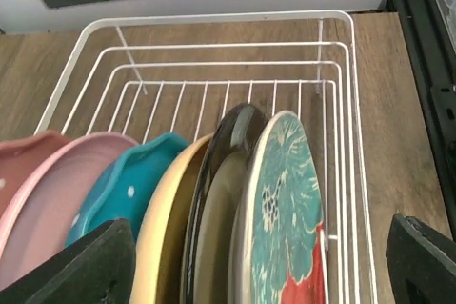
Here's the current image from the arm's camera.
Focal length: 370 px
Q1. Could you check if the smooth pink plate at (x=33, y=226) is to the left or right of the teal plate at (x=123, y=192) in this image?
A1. left

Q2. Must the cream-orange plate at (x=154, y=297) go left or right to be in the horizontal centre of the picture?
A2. right

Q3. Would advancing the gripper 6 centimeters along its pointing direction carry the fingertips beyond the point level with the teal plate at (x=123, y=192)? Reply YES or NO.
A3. NO

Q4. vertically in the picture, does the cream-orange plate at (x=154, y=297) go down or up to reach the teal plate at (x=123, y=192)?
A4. up

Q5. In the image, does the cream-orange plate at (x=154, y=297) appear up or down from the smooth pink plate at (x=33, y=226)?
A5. down

